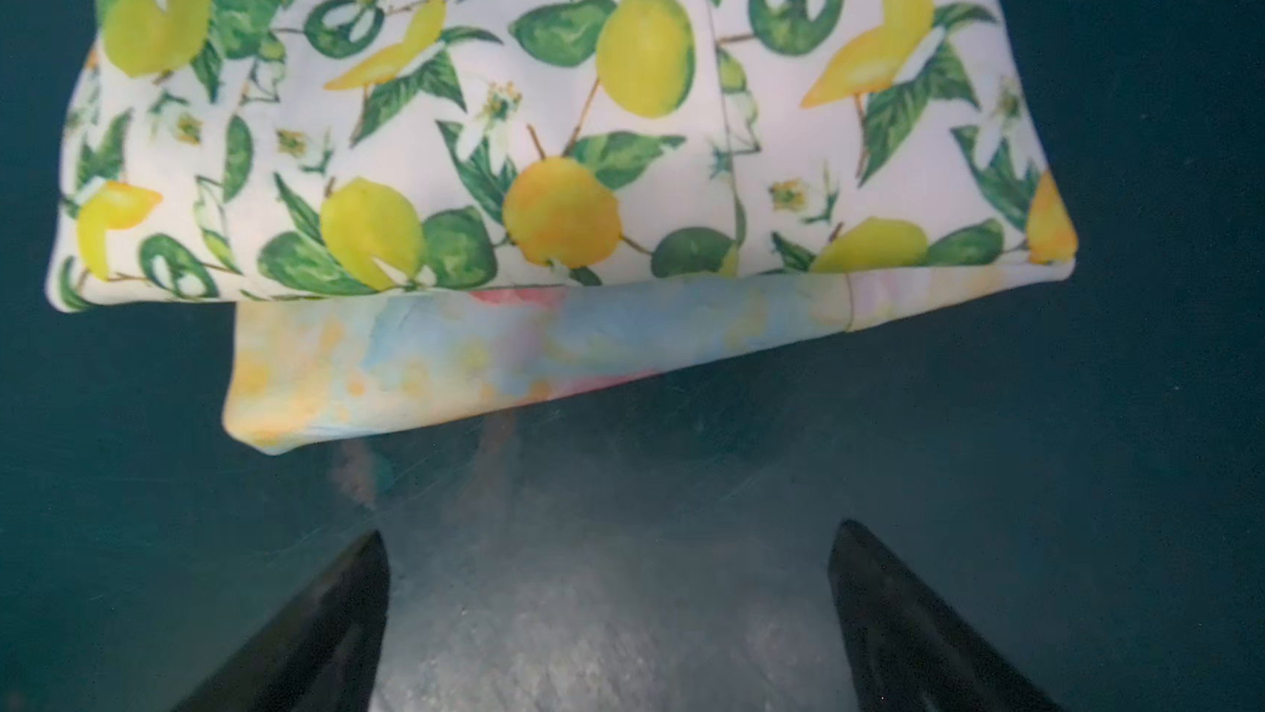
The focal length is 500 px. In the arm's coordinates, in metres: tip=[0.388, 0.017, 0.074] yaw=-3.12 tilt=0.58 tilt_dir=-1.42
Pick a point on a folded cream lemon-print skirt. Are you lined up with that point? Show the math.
Folded cream lemon-print skirt: at (560, 78)
Going straight down, the gripper lands at: (612, 486)
Offset right in the picture ~ -0.009 m
Offset up in the picture ~ 0.096 m
Picture right, in the arm's axes = (cos(yaw), sin(yaw)) = (cos(-3.12), sin(-3.12)) = (-1.000, -0.022)
Picture up, in the arm's axes = (-sin(yaw), cos(yaw)) = (0.022, -1.000)
Move = offset right * picture right + offset up * picture up = -0.009 * (-1.000, -0.022) + 0.096 * (0.022, -1.000) = (0.011, -0.096) m
New position = tip + move = (0.388, 0.017) + (0.011, -0.096) = (0.399, -0.079) m
Distance to move = sqrt(0.011**2 + (-0.096)**2) = 0.097 m
Lined up (within 0.02 m)? 0.097 >= 0.02, so no
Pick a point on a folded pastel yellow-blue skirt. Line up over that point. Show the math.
Folded pastel yellow-blue skirt: at (498, 354)
Going straight down, the gripper lands at: (612, 486)
Offset right in the picture ~ -0.028 m
Offset up in the picture ~ 0.039 m
Picture right, in the arm's axes = (cos(yaw), sin(yaw)) = (cos(-3.12), sin(-3.12)) = (-1.000, -0.022)
Picture up, in the arm's axes = (-sin(yaw), cos(yaw)) = (0.022, -1.000)
Move = offset right * picture right + offset up * picture up = -0.028 * (-1.000, -0.022) + 0.039 * (0.022, -1.000) = (0.029, -0.038) m
New position = tip + move = (0.388, 0.017) + (0.029, -0.038) = (0.417, -0.021) m
Distance to move = sqrt(0.029**2 + (-0.038)**2) = 0.048 m
Lined up before the move (within 0.02 m)? 0.048 >= 0.02, so no
